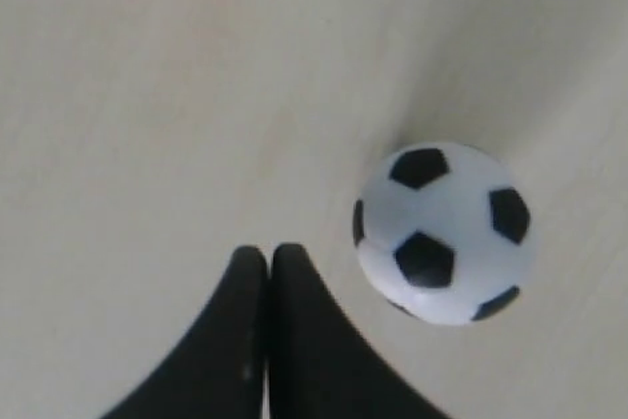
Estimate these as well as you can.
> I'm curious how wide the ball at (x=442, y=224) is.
0.031 metres
